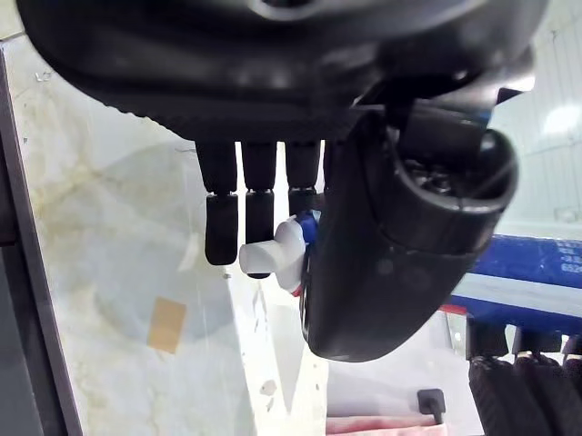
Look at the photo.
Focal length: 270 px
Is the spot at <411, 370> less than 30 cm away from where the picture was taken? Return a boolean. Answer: false
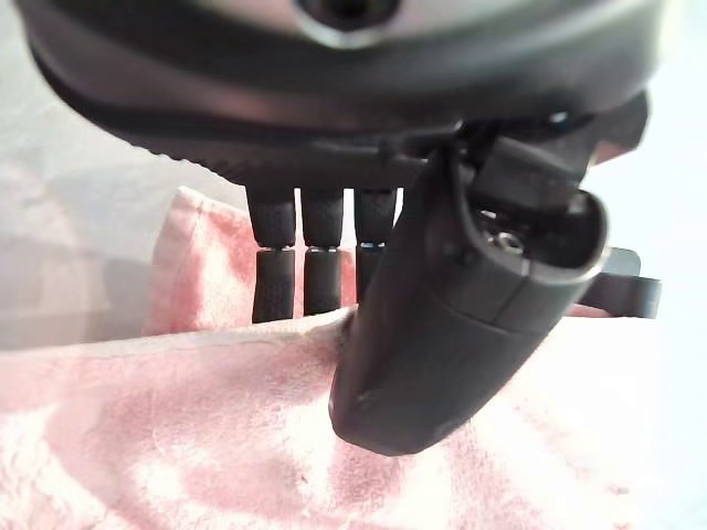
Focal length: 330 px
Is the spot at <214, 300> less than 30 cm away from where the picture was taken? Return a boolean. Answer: true
